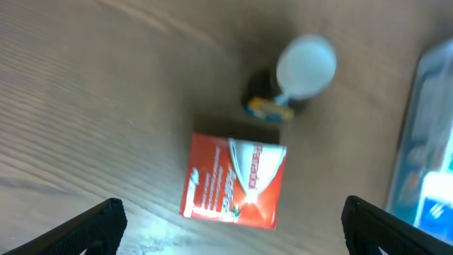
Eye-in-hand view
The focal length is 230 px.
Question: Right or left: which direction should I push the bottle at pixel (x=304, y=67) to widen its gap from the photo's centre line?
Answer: right

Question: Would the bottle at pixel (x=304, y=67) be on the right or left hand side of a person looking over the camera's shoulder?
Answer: right

